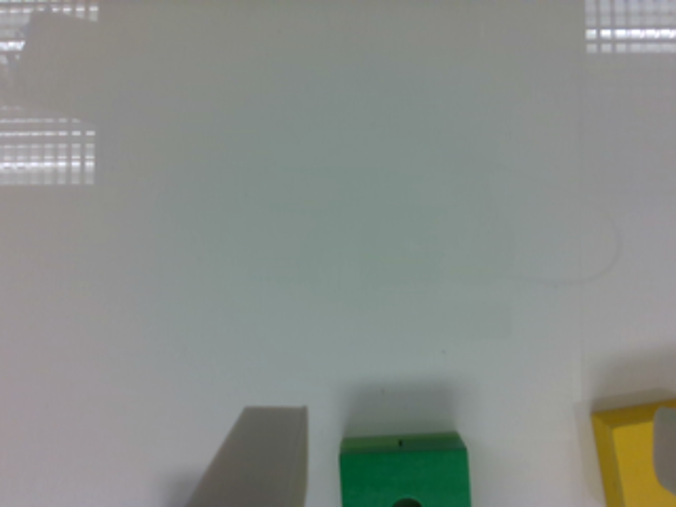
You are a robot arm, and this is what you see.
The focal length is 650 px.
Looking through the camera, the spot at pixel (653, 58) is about 32.9 cm away.
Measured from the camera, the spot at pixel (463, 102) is 33.3 cm away.
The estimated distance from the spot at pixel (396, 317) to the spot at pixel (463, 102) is 11.6 cm.
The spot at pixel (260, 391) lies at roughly 33.6 cm from the camera.
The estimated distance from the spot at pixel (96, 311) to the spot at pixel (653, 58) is 31.3 cm.
